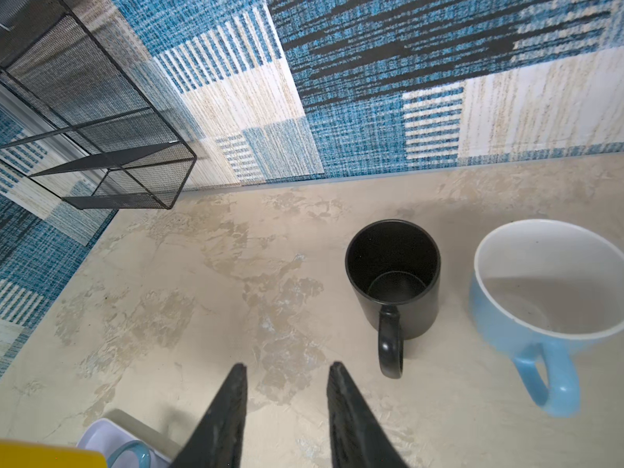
hey which is further back, the upright black mug at pixel column 394, row 279 or the upright light blue cup at pixel column 553, row 283 the upright black mug
I need to know if the spot at column 265, row 216 is closer than 310 mm to the camera. no
distance from camera to the spot at column 433, row 193? 387 mm
